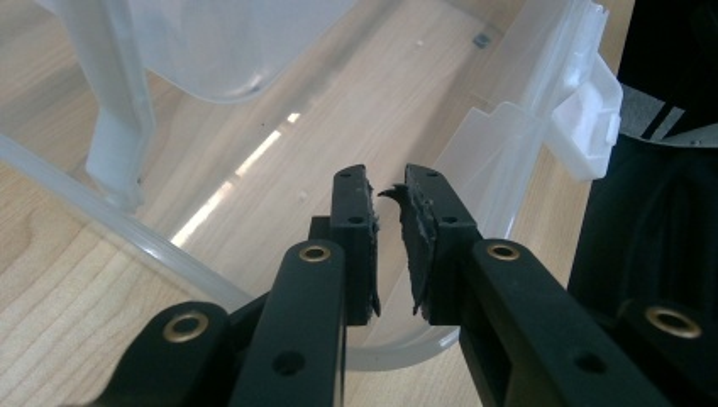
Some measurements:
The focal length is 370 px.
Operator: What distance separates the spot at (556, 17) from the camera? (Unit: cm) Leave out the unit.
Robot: 17.2
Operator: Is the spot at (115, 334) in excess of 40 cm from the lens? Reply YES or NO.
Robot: NO
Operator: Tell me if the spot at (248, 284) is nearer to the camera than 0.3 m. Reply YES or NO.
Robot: YES
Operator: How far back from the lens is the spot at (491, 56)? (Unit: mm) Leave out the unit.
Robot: 296
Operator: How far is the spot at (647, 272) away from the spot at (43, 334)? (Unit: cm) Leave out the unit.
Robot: 33.5
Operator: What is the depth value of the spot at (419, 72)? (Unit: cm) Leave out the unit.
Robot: 27.1
